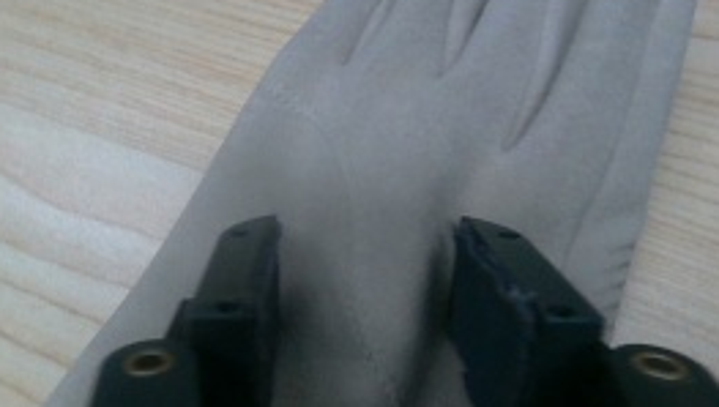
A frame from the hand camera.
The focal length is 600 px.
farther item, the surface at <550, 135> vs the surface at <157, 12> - The surface at <157, 12>
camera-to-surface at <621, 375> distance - 67 millimeters
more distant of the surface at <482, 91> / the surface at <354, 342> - The surface at <482, 91>
